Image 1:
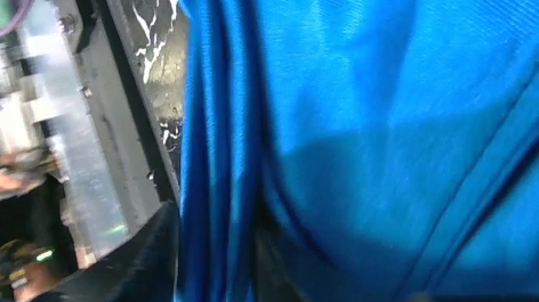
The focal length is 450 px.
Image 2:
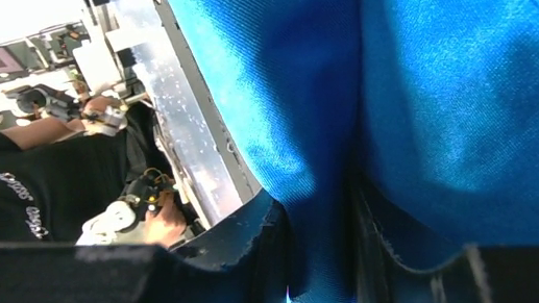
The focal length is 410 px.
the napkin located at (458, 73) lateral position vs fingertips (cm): 2.9 right
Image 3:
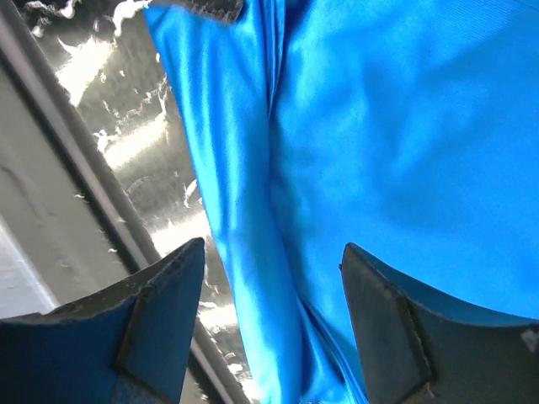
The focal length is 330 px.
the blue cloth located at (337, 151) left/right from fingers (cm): 3.4 right
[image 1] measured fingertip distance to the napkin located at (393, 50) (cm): 8.2
